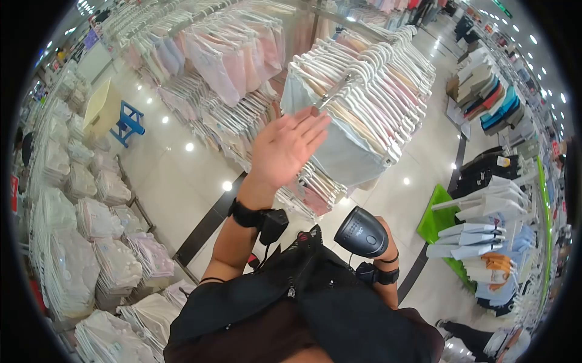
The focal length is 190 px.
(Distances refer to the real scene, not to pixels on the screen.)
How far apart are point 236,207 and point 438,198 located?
6.763 ft

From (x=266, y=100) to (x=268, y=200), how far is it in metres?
0.526

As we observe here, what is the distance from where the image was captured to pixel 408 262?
1418 mm

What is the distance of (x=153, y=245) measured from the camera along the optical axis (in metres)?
0.941

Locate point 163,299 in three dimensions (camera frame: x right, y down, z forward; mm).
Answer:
(-634, 560, 586)

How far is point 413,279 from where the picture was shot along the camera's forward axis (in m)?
1.345

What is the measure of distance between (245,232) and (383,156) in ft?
0.891

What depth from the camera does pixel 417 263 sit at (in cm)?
140.9

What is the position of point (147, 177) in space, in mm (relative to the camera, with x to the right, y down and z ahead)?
(-1528, -47, 1472)

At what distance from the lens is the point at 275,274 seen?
0.277 meters

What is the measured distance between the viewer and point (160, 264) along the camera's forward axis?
2.901 feet

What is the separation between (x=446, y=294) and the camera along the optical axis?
157.2 centimetres

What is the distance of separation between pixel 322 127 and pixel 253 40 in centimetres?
29.4

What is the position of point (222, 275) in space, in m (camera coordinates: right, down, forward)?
(-0.130, 0.164, 0.281)

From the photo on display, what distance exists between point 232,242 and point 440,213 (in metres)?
1.971

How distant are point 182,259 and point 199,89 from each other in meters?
1.330

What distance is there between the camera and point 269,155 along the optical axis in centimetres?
25.7

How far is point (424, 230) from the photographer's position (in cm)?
146.6
